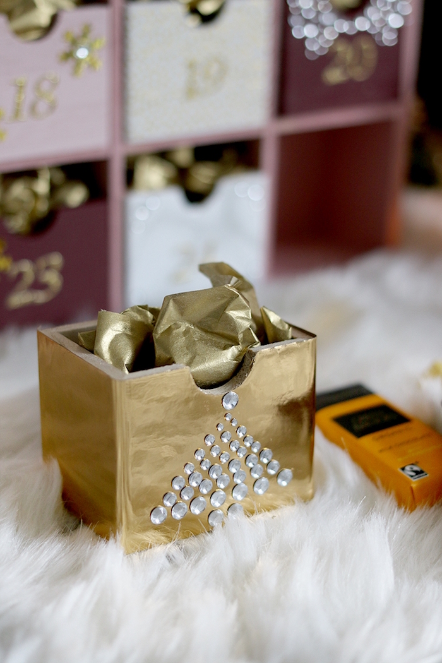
How wide should I open the fingers to get around the gold snowflake decoration located at column 83, row 50?
2.4 cm.
How long is the white glitter drawer located at column 194, row 236 in actual size?
1. 8.0 cm
2. 12.2 cm
1. 8.0 cm
Say which is nearer to the lens: the white glitter drawer located at column 194, row 236 or the black label on box located at column 370, row 420.
1. the white glitter drawer
2. the black label on box
2. the black label on box
distance from the gold snowflake decoration located at column 83, row 50 to the crumpled gold paper located at column 189, row 330?
1. 201.2 cm
2. 95.8 cm
3. 45.6 cm
4. 21.7 cm
4. 21.7 cm
What's the span of the black label on box located at column 370, row 420 along its longest direction?
1. 2.8 cm
2. 1.5 cm
1. 2.8 cm
